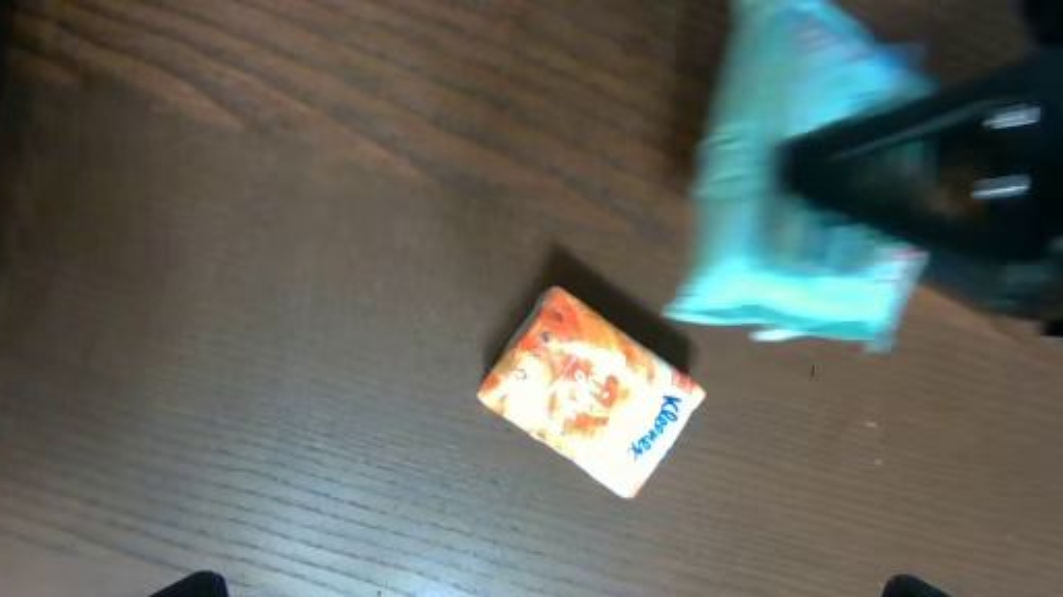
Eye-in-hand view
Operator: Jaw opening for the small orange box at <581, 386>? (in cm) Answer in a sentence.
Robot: The small orange box at <581, 386> has a width of 5.2 cm.
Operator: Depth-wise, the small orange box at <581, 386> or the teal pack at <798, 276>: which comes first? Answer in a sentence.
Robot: The nearer to the camera, of the small orange box at <581, 386> and the teal pack at <798, 276>, is the teal pack.
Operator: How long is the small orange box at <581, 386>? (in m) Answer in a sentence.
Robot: The span of the small orange box at <581, 386> along its longest direction is 0.073 m.
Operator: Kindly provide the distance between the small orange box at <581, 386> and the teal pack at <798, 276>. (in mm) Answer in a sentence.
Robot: The teal pack at <798, 276> lies at a distance from the small orange box at <581, 386> of about 86 mm.
